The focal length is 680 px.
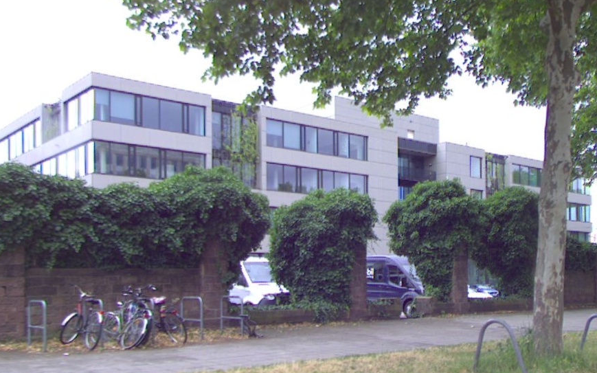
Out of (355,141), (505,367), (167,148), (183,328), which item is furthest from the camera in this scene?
(355,141)

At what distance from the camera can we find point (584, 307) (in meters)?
25.4

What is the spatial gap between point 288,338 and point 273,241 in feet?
19.4

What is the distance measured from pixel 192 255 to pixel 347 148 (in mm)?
51642

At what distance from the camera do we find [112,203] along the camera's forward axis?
49.3 feet

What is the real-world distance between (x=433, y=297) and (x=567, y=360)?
488 inches

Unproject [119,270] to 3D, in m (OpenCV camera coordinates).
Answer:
(-3.92, 1.80, 15.12)

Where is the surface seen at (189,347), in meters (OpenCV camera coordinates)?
(-2.05, 2.91, 12.74)

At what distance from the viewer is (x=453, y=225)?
878 inches

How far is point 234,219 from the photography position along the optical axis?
16627 millimetres

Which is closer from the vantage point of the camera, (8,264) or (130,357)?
(130,357)

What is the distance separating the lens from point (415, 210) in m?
22.5

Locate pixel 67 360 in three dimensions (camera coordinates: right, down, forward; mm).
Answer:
(-3662, 2661, 10821)

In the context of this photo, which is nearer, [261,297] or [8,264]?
[8,264]

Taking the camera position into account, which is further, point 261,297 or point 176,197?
point 261,297

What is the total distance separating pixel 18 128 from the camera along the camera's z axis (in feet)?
213

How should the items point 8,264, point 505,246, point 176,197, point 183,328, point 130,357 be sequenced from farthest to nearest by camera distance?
point 505,246, point 176,197, point 183,328, point 8,264, point 130,357

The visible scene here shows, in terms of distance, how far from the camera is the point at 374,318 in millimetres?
19433

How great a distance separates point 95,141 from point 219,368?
4434 cm

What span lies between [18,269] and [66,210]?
1519 millimetres

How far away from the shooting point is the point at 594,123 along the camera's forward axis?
1061 inches

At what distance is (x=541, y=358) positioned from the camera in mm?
9072

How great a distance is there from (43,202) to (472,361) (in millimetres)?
9194
